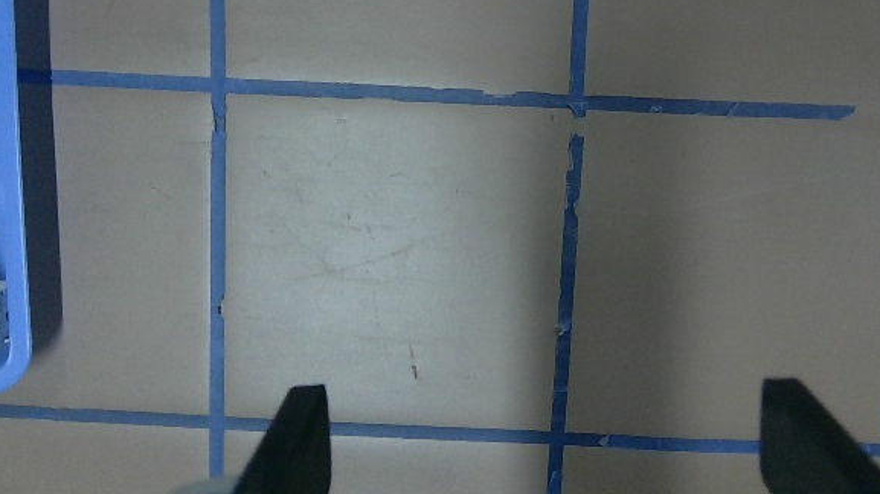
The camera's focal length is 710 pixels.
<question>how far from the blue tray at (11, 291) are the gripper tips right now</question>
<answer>44.4 cm, roughly.</answer>
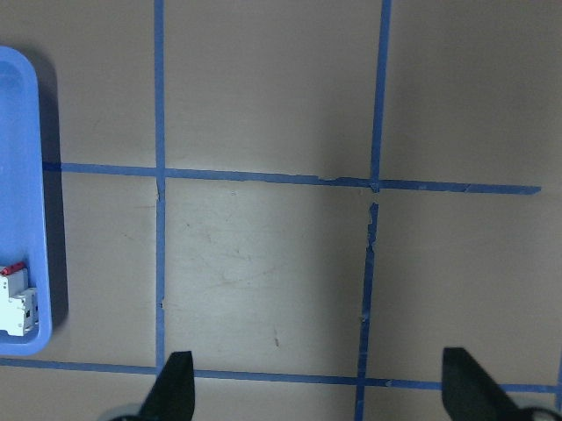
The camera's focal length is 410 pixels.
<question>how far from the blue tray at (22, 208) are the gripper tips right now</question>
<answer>43.4 cm, roughly.</answer>
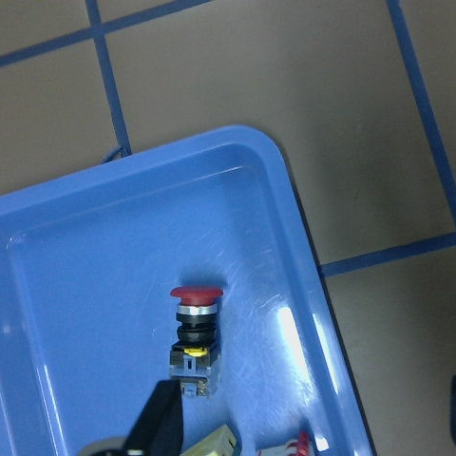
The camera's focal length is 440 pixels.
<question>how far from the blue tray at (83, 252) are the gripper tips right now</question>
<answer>25.9 cm, roughly.</answer>
